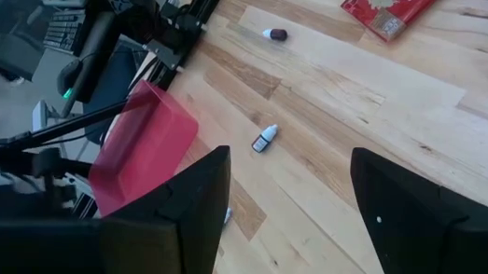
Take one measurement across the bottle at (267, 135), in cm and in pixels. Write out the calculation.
True span ≈ 5.0 cm
Edges: (255, 150), (277, 125)
Span in the image = √((277 - 255)² + (150 - 125)²) = 33 px
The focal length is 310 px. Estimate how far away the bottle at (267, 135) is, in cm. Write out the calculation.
Distance from the camera = focal length × true span / span in the image = 310 × 5.0 / 33 = 47.0 cm
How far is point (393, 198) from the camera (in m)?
0.078
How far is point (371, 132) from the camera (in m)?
0.366
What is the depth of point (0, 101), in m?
3.798
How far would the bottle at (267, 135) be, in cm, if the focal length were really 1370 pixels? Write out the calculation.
Distance from the camera = focal length × true span / span in the image = 1370 × 5.0 / 33 = 207.6 cm
